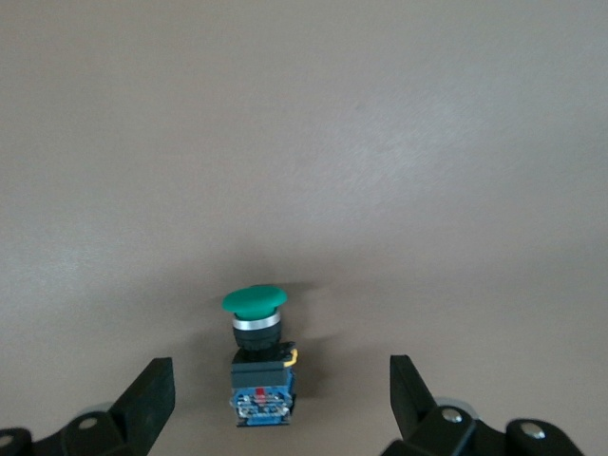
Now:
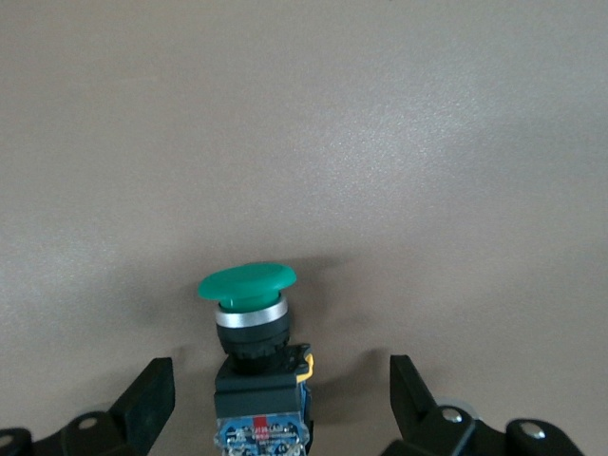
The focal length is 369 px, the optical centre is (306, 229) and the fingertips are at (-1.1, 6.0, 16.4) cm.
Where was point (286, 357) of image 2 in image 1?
[278, 350]
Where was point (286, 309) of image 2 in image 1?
[279, 318]
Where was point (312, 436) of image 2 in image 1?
[294, 403]
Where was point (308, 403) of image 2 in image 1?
[292, 381]
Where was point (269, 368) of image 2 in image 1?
[267, 357]
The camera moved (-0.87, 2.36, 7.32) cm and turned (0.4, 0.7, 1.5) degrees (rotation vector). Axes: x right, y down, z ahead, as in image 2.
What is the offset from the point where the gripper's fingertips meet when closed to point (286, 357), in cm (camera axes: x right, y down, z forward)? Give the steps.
Match in image 1: (278, 350)
Lens distortion: small
Without the rotation = (278, 350) rotated by (-0.4, -0.7, -1.5) degrees = (277, 354)
Disparity in x = 277 - 286 = -9 px, too small to triangulate
Depth by eye ≈ 14.9 cm
Right of the camera = (x - centre x) * depth / focal length = (286 - 306) * 14.9 / 369 = -0.8 cm
Down from the camera = (y - centre y) * depth / focal length = (357 - 229) * 14.9 / 369 = 5.2 cm
From the fingertips = (right, down, depth) - fingertips = (-0.8, 5.2, 14.9) - (-1.1, 6.0, 16.4) = (0.3, -0.8, -1.5) cm
If I closed now, would that point be between the fingertips? yes
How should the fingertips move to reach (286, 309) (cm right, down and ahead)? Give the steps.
Match in image 1: (279, 318)
Lens distortion: small
Without the rotation = (279, 318) rotated by (-0.4, -0.7, -1.5) degrees = (277, 322)
Disparity in y = 322 - 309 = 13 px
Pixels from centre = 322 - 229 = 93 px
Depth = (focal length * move down - pixels from centre * move ahead) / disparity = (369 * 2.36 - 93 * 7.32) / 13 = (870.84 - 680.76) / 13 = 190.08 / 13 = 14.6 cm
Right of the camera = (x - centre x) * depth / focal length = (286 - 306) * 14.6 / 369 = -0.8 cm
Down from the camera = (y - centre y) * depth / focal length = (309 - 229) * 14.6 / 369 = 3.2 cm
From the fingertips = (right, down, depth) - fingertips = (-0.8, 3.2, 14.6) - (-1.1, 6.0, 16.4) = (0.3, -2.8, -1.8) cm
If I closed now, would that point be between the fingertips? no
